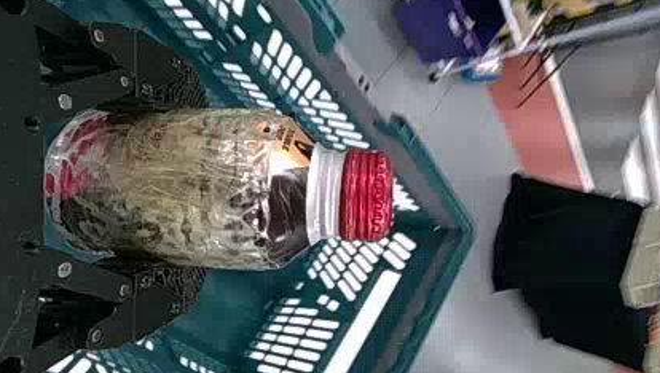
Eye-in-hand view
Can you see whether point x=262, y=153 or point x=357, y=69 is farther from the camera? point x=357, y=69
Say how far point x=161, y=88 is from point x=211, y=185. Measure in centimeters. 5.1 centimeters
What distance is point x=161, y=88 from the camera at in centimeters? 14.7 centimeters
Please give distance of point x=357, y=69 from point x=262, y=153. Measure in centimeters. 18.1 centimeters
What distance separates point x=211, y=185 from the camera in centimeters? 13.2 centimeters
What depth would a depth sensor at the camera report for point x=153, y=225 in centimeters? 13.9 centimeters
Calculate the distance from point x=310, y=214 to point x=153, y=225. Measure in centimeters. 6.3 centimeters
How far away does point x=233, y=192 sit from the point where this was shot in centimeters? 13.0 centimeters
